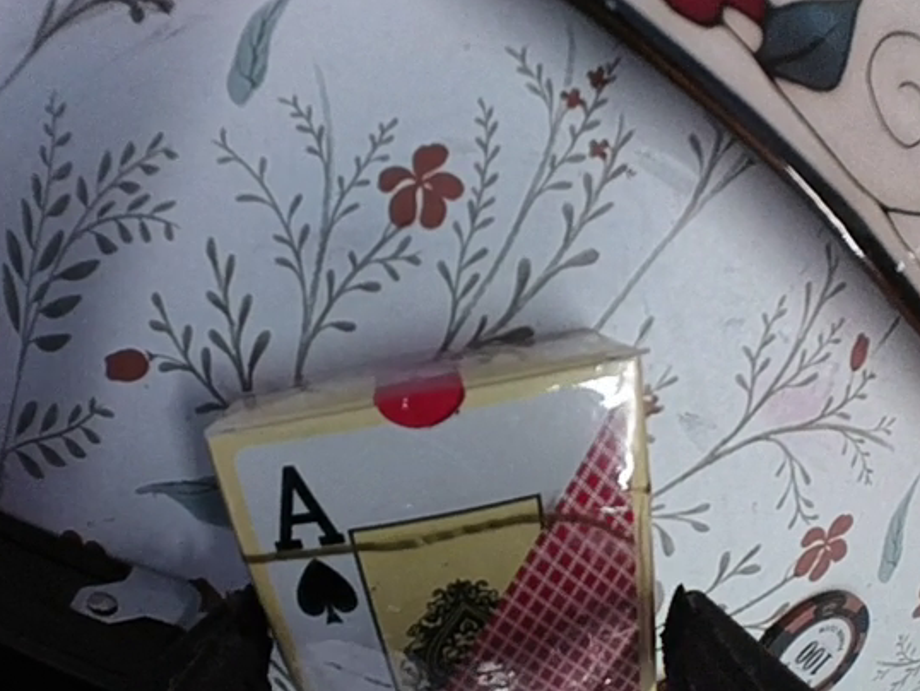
Query: Please estimate how far the flowered cloth at pixel (180, 185) lies ahead of the gripper tips along its pointing axis. Round it.
Result: Approximately 3 centimeters
Query: how much do i slide the jaws over and up or down so they're lined up on the loose chip at pixel (813, 630)
Round it.
Result: Right: 9 centimeters, then down: 3 centimeters
Query: Which is closest to the pincers, the card deck at pixel (436, 527) or the plate at pixel (879, 82)?
Result: The card deck
Query: Left/right offset of the flowered cloth at pixel (180, 185) with respect to the end effector? Round it.
Result: Left: 5 centimeters
Query: Determine the axial distance between the fingertips and the loose chip at pixel (813, 630). Round it.
Result: Approximately 1 centimeter
Query: How far vertically does the flowered cloth at pixel (180, 185) sit from the gripper's forward line, in the gripper's own frame? Round it.
Result: Up: 7 centimeters
